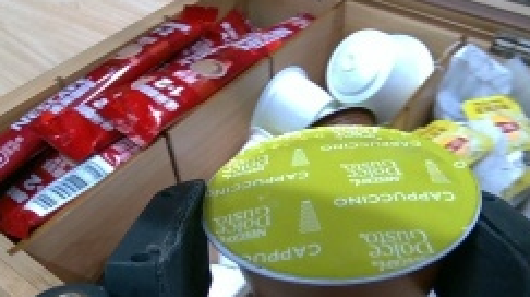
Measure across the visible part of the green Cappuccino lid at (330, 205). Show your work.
Actual span: about 4.7 cm
Edges: (206, 205), (478, 205)
Span in the image = 478 - 206 = 272 px
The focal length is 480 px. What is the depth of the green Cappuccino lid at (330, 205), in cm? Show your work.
Distance = focal length * actual span / span in the image = 480 * 4.7 / 272 = 8.3 cm
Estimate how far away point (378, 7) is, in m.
0.254
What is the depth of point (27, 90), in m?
0.210
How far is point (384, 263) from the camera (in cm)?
6.9
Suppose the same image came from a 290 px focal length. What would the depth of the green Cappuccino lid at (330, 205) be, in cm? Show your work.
Distance = focal length * actual span / span in the image = 290 * 4.7 / 272 = 5.0 cm
